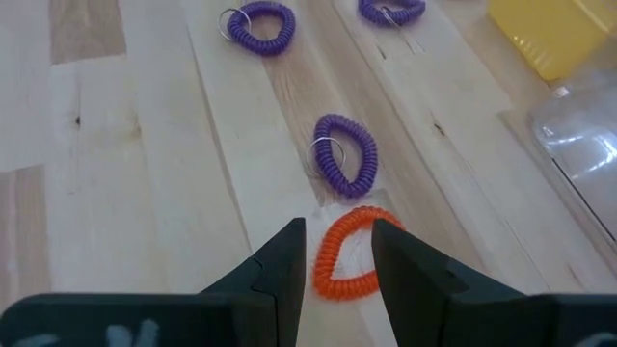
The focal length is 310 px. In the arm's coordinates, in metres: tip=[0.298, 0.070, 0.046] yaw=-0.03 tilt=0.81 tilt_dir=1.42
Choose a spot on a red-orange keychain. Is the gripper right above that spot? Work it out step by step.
Red-orange keychain: at (348, 253)
Spot straight below the gripper: (316, 258)
Error right in the picture ≈ 0.018 m
Error up in the picture ≈ 0.005 m
Picture right, in the arm's axes = (cos(yaw), sin(yaw)) = (cos(-0.03), sin(-0.03)) = (1.000, -0.030)
Picture up, in the arm's axes = (-sin(yaw), cos(yaw)) = (0.030, 1.000)
Move = error right × picture right + error up × picture up = 0.018 × (1.000, -0.030) + 0.005 × (0.030, 1.000) = (0.018, 0.004) m
Goal = tip + move = (0.298, 0.070) + (0.018, 0.004) = (0.316, 0.074) m
Distance to move = √(0.018² + 0.004²) = 0.018 m
Lined up (within 0.02 m)? 0.018 < 0.02, so yes
